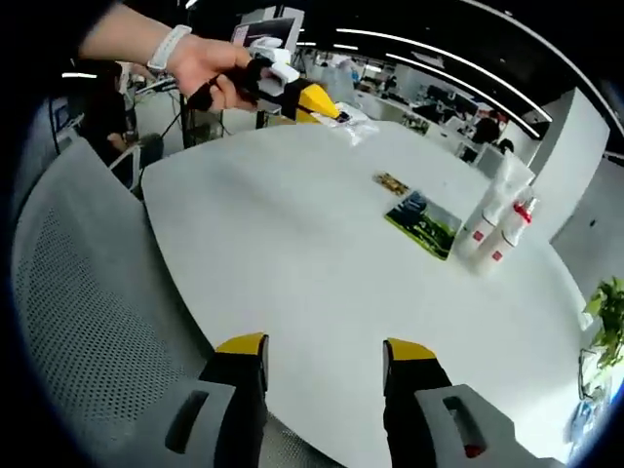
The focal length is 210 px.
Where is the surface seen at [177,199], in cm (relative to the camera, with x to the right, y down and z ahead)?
(-21.1, -6.4, 23.7)

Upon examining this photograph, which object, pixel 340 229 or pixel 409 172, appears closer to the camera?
pixel 340 229

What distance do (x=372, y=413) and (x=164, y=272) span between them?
242mm

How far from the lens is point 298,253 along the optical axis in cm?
22.1

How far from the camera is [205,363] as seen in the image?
0.13 meters

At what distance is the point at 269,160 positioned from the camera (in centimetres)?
34.5

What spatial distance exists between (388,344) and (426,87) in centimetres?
569.9

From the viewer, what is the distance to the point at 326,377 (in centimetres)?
14.2

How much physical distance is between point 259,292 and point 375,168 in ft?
1.17

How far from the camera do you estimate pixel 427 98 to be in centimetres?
360.3

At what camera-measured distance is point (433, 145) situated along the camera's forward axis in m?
0.80

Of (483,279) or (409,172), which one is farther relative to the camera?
(409,172)

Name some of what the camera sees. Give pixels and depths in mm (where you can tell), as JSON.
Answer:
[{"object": "green card", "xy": [425, 223], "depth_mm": 308}, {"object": "bottle", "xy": [515, 230]}]

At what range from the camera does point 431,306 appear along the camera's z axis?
209 millimetres

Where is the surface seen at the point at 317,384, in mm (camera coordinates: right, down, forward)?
(-6, 113, 137)

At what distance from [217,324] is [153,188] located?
264 millimetres

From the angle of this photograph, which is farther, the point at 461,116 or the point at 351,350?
the point at 461,116

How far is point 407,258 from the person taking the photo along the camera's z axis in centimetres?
25.1
